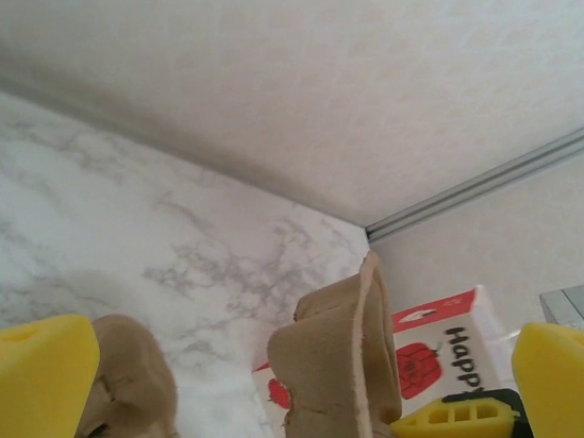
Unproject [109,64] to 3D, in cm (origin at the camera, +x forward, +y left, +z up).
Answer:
(43.1, 19.0, 16.1)

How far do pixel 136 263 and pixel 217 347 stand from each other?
0.436ft

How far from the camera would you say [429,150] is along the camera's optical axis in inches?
27.60

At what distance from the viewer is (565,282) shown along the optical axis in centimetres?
72.9

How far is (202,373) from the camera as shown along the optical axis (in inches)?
17.77

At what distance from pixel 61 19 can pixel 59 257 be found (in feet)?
0.711

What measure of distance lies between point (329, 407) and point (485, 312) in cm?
33.6

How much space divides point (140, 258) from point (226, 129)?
21.0 centimetres

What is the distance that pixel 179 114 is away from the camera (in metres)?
0.518

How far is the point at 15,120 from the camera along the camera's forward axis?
400 millimetres

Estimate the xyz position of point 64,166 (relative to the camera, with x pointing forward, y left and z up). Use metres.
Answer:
(0.422, 0.230, 0.053)

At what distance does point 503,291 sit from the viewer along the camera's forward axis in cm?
79.0

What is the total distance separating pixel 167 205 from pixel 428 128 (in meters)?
0.403

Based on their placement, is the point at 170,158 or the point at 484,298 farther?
the point at 170,158

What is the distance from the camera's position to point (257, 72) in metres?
0.472

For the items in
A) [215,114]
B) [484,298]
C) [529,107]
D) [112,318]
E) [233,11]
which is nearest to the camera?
[112,318]

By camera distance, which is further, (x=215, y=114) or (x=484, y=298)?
(x=215, y=114)

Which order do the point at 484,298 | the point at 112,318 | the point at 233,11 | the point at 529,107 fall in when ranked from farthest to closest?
the point at 529,107, the point at 484,298, the point at 233,11, the point at 112,318

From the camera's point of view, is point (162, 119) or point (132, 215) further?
point (162, 119)

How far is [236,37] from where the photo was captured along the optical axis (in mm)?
424

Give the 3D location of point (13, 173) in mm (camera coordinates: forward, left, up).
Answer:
(379, 253, 41)

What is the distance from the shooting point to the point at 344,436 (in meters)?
0.150

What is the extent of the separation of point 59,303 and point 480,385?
378 mm
